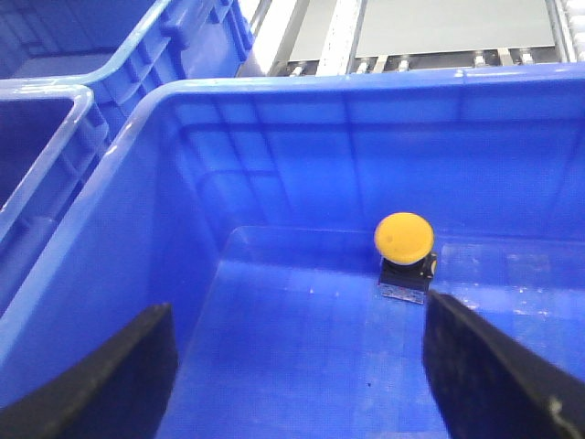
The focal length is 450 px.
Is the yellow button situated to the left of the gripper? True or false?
false

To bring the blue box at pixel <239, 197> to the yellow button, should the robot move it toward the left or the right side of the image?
right

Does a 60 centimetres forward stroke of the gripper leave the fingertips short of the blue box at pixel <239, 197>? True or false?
false

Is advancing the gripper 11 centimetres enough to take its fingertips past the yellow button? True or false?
false

